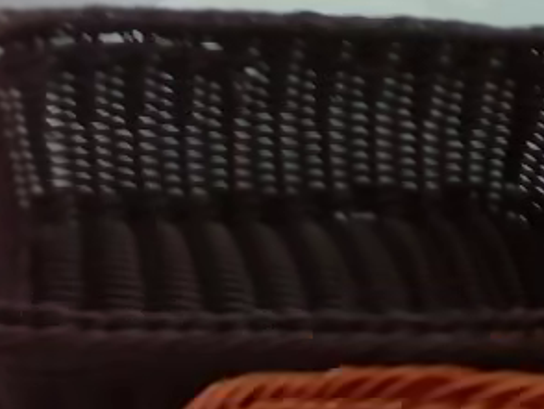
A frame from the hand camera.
farther from lens, pixel (37,376) or the brown basket at pixel (326,189): The brown basket at pixel (326,189)
3D distance between the brown basket at pixel (326,189) and pixel (165,152): 0.077m
pixel (504,280) camera range: 0.509m
